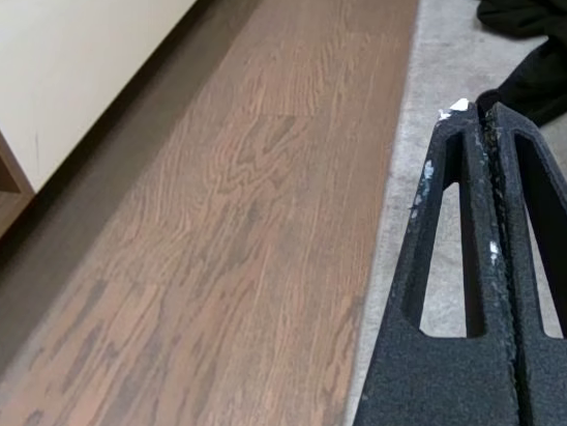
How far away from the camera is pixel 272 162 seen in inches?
48.16

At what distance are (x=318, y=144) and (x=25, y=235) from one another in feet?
1.637

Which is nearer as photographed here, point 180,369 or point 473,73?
point 180,369

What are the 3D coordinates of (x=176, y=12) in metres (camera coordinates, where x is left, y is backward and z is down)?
(0.204, -1.357, -0.392)

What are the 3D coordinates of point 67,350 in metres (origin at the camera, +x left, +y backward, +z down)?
(0.291, -1.035, 0.189)

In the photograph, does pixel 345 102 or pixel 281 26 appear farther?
pixel 281 26

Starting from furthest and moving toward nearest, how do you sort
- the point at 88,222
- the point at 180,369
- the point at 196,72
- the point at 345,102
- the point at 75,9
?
the point at 196,72, the point at 345,102, the point at 88,222, the point at 75,9, the point at 180,369

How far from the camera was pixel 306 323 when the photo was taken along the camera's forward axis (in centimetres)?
98.3

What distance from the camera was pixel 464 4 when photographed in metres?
1.472

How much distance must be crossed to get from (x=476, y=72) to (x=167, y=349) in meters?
0.775

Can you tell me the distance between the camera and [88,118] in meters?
1.146

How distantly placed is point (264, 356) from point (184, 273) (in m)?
0.206

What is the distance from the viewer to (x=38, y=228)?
121.1 centimetres

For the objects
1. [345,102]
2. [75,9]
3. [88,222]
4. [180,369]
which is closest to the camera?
[180,369]

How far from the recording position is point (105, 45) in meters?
1.153

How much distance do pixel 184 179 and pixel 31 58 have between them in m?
0.329

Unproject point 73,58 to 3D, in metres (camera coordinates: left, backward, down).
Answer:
(0.310, -1.087, -0.236)

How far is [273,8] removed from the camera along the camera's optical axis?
159.1 centimetres

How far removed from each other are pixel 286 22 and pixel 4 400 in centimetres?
94.0

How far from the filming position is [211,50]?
150.1 centimetres

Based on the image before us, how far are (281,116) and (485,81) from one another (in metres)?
0.401

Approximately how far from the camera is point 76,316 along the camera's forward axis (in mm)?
1075

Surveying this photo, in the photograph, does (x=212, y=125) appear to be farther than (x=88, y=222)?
Yes
